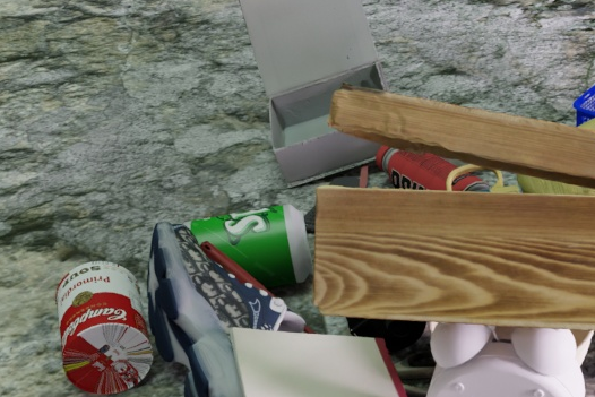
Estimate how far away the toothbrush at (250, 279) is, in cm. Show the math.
Opposite edges: (201, 243), (313, 330)
Physical size across the view ≈ 14.4 cm
Size in the image = √((313 − 201)² + (330 − 243)²) = 142 px
Focal length ≈ 1040 px
Distance from the camera = focal length × physical size ÷ size in the image = 1040 × 14.4 ÷ 142 = 105.5 cm
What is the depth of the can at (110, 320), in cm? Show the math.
Opposite edges: (104, 260), (104, 395)
Physical size across the view ≈ 13.6 cm
Size in the image = 395 − 260 = 135 px
Distance from the camera = focal length × physical size ÷ size in the image = 1040 × 13.6 ÷ 135 = 104.8 cm
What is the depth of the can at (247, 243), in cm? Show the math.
Opposite edges: (187, 226), (305, 226)
Physical size across the view ≈ 12.9 cm
Size in the image = 305 − 187 = 118 px
Distance from the camera = focal length × physical size ÷ size in the image = 1040 × 12.9 ÷ 118 = 113.7 cm
